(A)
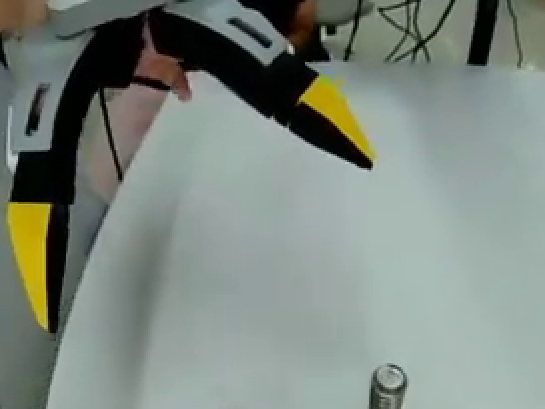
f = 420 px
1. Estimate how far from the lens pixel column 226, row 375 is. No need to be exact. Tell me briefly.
Its depth is about 9 inches.
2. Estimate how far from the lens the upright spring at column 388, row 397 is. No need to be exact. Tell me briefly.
Estimated at 7 inches.
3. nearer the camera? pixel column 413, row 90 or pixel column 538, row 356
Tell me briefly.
Going with pixel column 538, row 356.
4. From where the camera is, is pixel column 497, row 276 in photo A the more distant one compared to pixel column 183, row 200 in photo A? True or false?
false
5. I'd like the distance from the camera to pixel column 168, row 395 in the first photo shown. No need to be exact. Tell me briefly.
Looks like 9 inches.
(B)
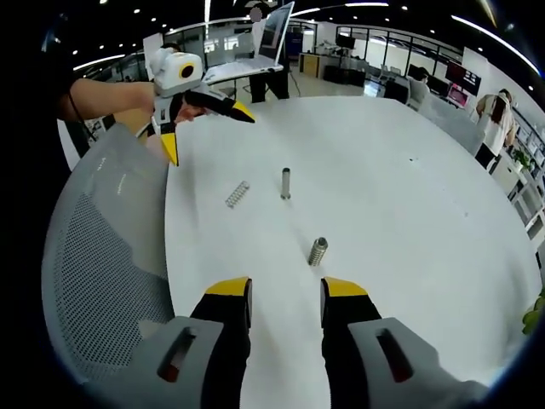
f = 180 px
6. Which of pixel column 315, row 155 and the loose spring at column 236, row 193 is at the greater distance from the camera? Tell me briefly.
The more distant is pixel column 315, row 155.
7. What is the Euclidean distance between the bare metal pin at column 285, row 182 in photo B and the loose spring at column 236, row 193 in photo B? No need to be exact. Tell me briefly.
~4 inches
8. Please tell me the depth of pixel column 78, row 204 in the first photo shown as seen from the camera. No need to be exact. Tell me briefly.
14 inches from the camera.
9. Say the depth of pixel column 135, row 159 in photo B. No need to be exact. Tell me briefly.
The camera is 11 inches from pixel column 135, row 159 in photo B.
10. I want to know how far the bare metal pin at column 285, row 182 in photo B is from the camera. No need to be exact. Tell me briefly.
The bare metal pin at column 285, row 182 in photo B sits about 11 inches away.
